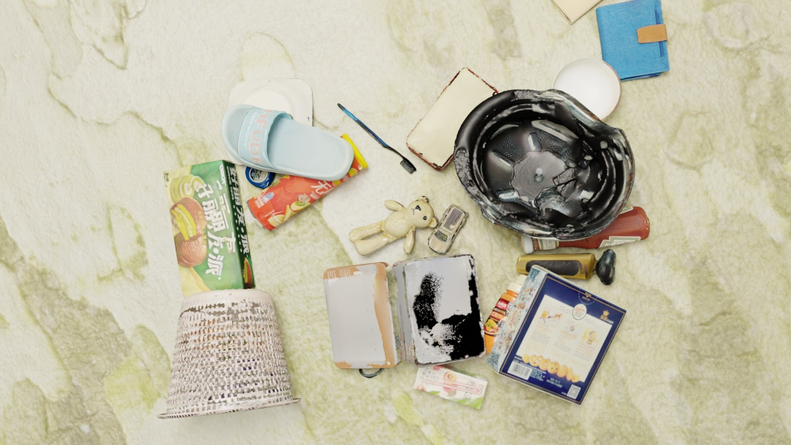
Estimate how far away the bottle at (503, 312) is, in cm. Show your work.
Opposite edges: (525, 275), (486, 353)
True span ≈ 15.0 cm
Apparent span = √((525 − 486)² + (353 − 275)²) = 87 px
Focal length ≈ 570 px
Depth = focal length × true span ÷ apparent span = 570 × 15.0 ÷ 87 = 98.3 cm
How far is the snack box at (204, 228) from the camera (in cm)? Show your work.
Opposite edges: (200, 163), (220, 289)
True span ≈ 23.1 cm
Apparent span = √((220 − 200)² + (289 − 163)²) = 128 px
Depth = focal length × true span ÷ apparent span = 570 × 23.1 ÷ 128 = 102.9 cm
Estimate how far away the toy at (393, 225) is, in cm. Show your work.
Opposite edges: (361, 255), (427, 198)
True span ≈ 15.3 cm
Apparent span = √((427 − 361)² + (255 − 198)²) = 87 px
Depth = focal length × true span ÷ apparent span = 570 × 15.3 ÷ 87 = 100.2 cm
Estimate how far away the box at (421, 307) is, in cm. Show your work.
Opposite edges: (328, 321), (479, 306)
True span ≈ 25.6 cm
Apparent span = √((479 − 328)² + (321 − 306)²) = 152 px
Depth = focal length × true span ÷ apparent span = 570 × 25.6 ÷ 152 = 96.0 cm
